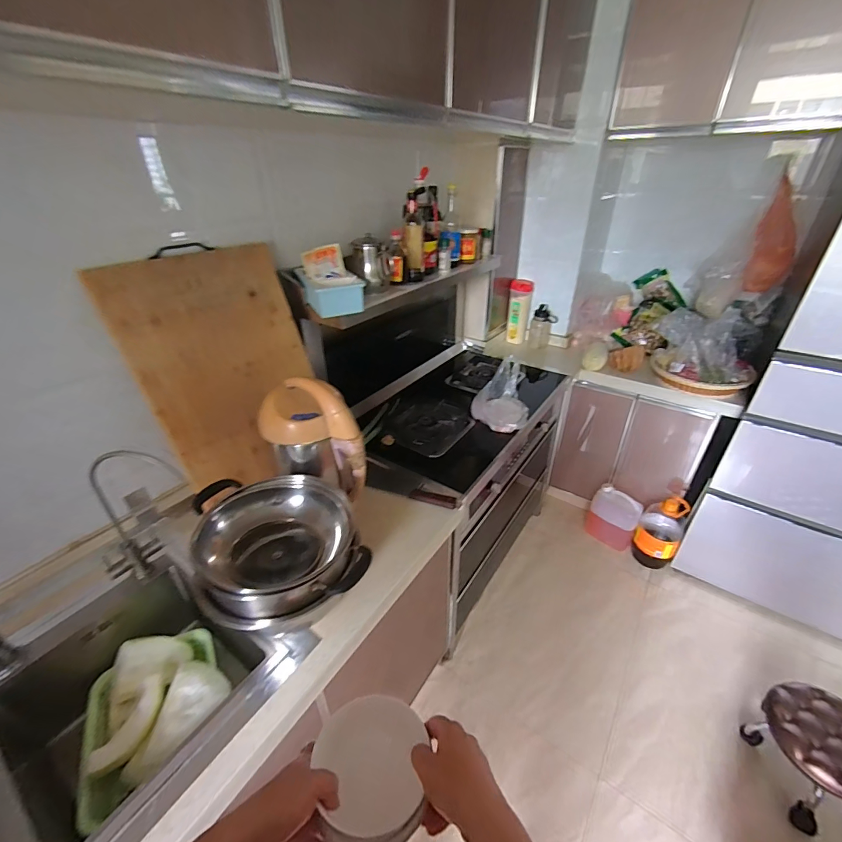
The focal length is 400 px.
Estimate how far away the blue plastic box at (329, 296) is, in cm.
98.5
